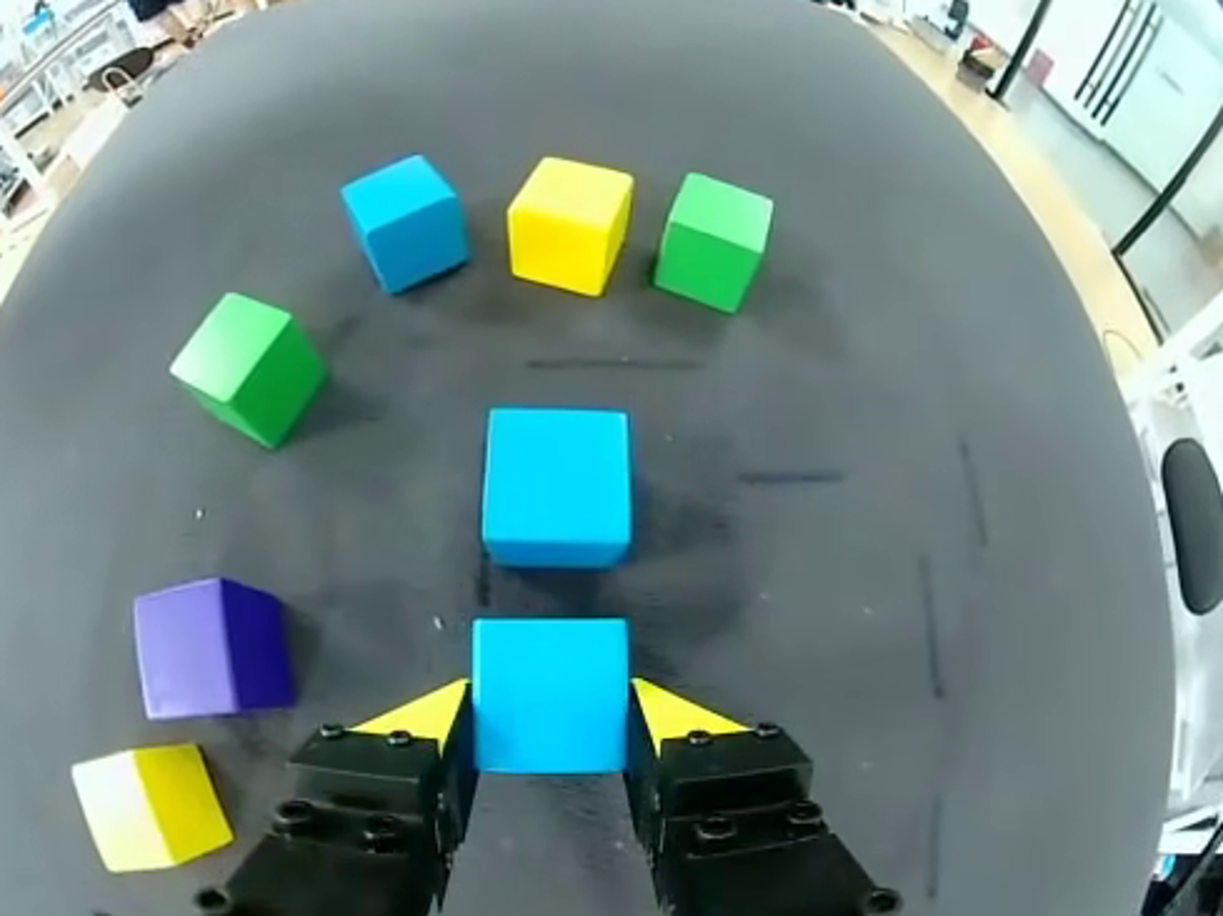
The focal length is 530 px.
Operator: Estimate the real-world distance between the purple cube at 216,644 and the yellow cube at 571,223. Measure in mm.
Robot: Approximately 139 mm.
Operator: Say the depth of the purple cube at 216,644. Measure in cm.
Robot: Roughly 9.2 cm from the viewpoint.
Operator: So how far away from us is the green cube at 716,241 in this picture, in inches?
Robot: It's roughly 5.4 in from the lens.
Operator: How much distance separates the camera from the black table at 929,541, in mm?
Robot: The black table at 929,541 sits about 138 mm away.
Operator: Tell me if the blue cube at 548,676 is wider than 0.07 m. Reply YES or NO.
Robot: NO
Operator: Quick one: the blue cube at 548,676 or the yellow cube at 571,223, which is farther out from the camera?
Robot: The yellow cube is further.
